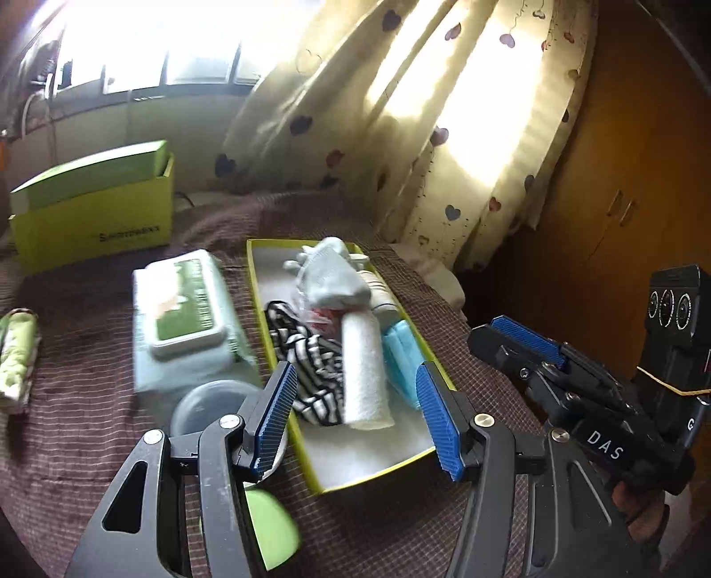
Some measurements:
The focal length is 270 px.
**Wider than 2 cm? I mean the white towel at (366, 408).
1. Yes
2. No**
1

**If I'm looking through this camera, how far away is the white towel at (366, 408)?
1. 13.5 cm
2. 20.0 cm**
2

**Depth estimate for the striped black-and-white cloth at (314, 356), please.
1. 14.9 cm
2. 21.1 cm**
2

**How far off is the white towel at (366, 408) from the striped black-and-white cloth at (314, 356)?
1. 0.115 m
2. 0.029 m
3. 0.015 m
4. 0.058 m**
4

